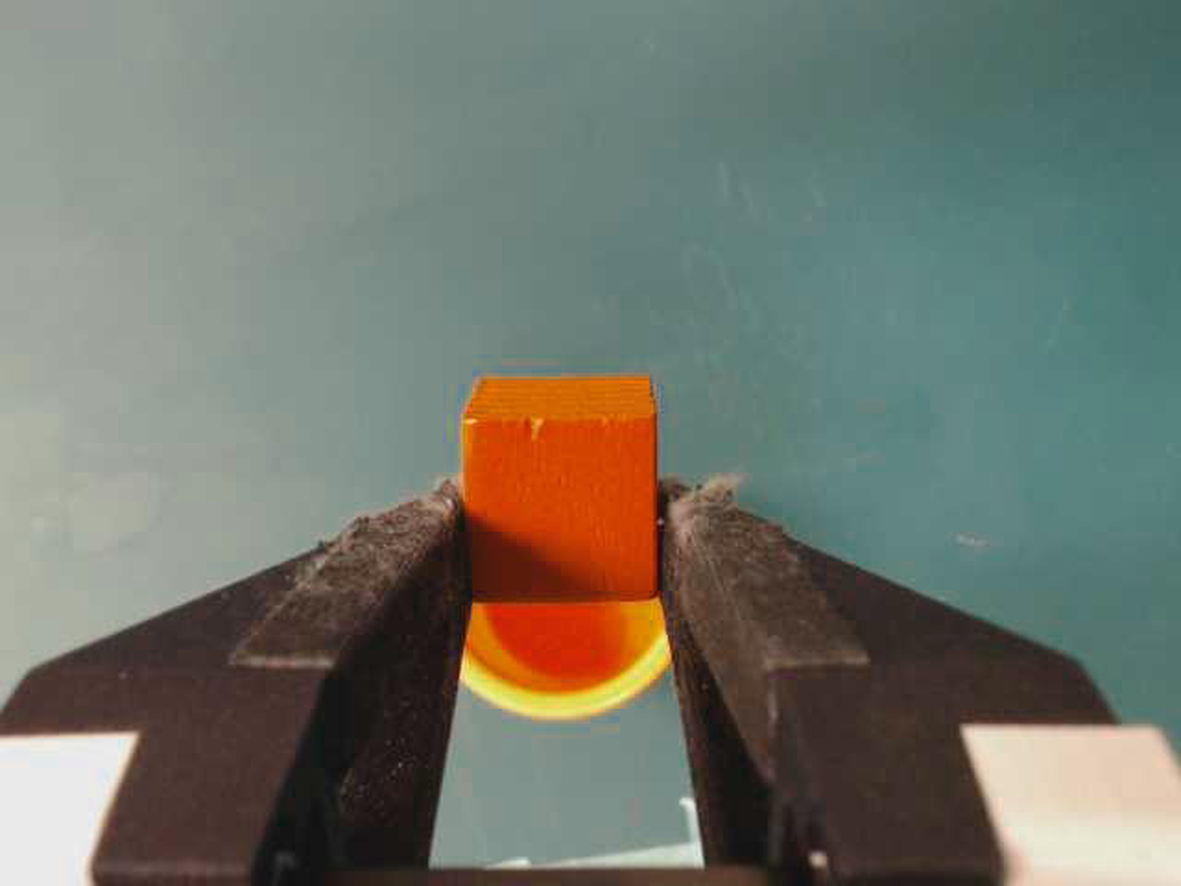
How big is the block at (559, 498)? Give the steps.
Actual size ≈ 3.0 cm
Edge pixels: (559, 379), (559, 600)
Size in pixels = 600 - 379 = 221 px
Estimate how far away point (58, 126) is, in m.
0.358
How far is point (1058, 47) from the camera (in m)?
0.349
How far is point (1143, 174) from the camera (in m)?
0.341
